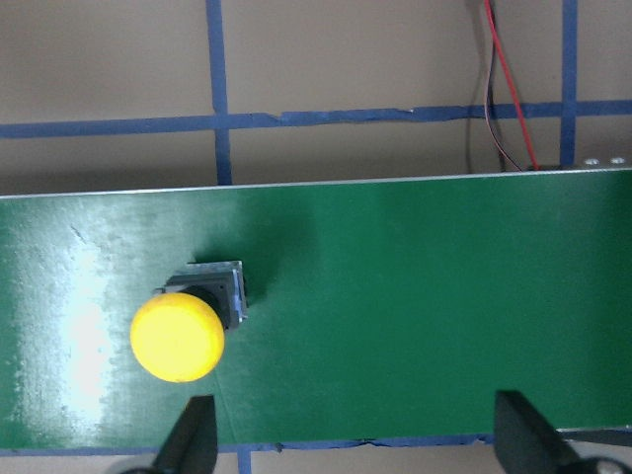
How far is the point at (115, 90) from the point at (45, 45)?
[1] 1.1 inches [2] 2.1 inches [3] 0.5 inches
[2] 2.1 inches
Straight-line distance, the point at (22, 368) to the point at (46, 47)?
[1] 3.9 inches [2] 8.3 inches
[2] 8.3 inches
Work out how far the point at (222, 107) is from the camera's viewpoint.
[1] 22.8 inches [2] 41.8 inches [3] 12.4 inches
[3] 12.4 inches
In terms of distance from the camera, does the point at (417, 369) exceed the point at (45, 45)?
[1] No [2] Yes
[1] No
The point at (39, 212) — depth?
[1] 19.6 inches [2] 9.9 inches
[2] 9.9 inches
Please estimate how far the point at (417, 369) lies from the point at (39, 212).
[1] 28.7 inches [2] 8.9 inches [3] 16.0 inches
[2] 8.9 inches
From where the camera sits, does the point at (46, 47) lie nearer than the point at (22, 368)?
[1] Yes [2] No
[2] No
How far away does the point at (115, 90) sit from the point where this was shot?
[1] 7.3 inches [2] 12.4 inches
[2] 12.4 inches
